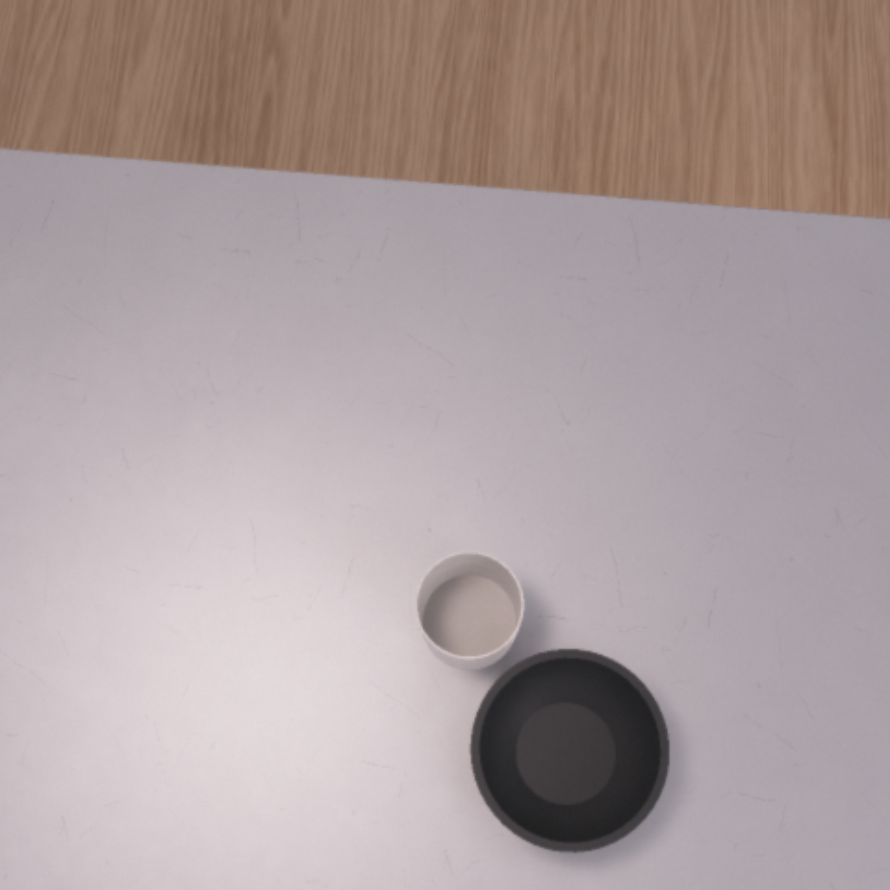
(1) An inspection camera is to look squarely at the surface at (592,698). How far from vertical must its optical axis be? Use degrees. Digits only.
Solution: 40
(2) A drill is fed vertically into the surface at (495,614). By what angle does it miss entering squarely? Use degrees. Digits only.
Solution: 0
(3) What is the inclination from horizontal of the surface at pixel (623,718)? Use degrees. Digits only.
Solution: 46
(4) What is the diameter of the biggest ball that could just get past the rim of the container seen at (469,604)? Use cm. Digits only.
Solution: 5.2
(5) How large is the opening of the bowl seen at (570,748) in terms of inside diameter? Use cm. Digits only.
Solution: 9.1
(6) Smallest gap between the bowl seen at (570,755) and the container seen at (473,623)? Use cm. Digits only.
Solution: 0.9
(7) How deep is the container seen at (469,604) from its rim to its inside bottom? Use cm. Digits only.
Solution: 5.0
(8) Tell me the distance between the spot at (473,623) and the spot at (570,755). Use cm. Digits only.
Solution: 8.5
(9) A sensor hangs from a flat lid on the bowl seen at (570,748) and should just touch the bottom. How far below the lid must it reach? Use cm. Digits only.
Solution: 3.2
